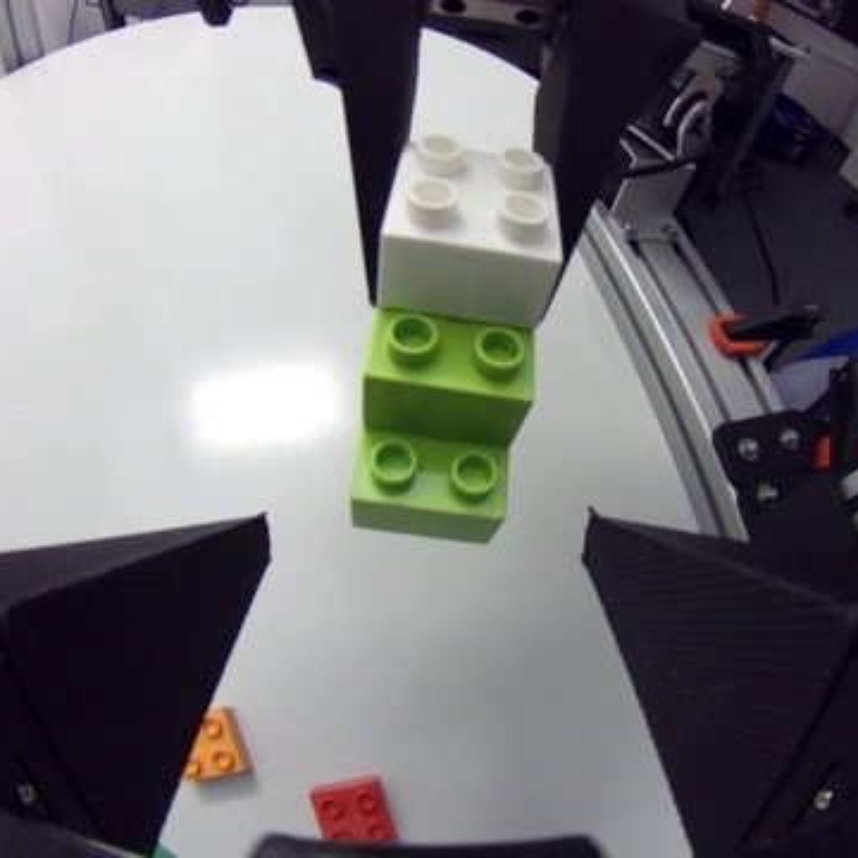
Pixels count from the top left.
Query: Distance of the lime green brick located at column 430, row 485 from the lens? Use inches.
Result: I'd say 4.3 inches.
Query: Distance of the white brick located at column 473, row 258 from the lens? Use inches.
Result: I'd say 3.5 inches.
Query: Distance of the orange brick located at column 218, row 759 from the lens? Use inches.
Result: I'd say 7.2 inches.
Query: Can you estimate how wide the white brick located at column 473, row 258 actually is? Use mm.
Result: Around 30 millimetres across.
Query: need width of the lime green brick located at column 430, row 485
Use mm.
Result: Around 21 millimetres, I'd say.
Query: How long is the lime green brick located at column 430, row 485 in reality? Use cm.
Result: Around 3.2 centimetres, longest side.
